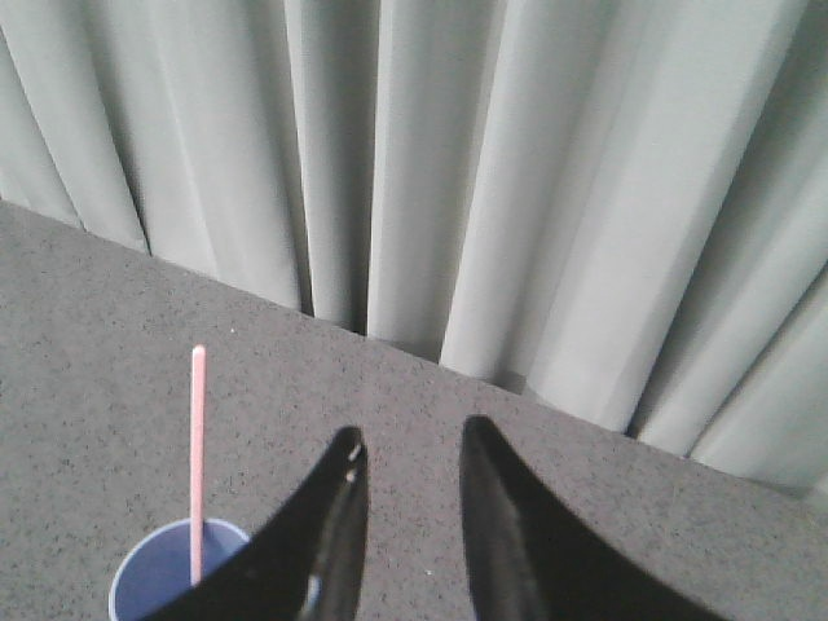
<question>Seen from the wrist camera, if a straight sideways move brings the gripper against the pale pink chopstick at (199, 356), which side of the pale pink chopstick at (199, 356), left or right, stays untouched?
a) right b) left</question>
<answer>b) left</answer>
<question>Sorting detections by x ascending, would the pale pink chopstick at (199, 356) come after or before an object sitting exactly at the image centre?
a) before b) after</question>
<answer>a) before</answer>
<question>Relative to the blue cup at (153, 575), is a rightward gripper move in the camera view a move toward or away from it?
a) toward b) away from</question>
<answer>b) away from</answer>
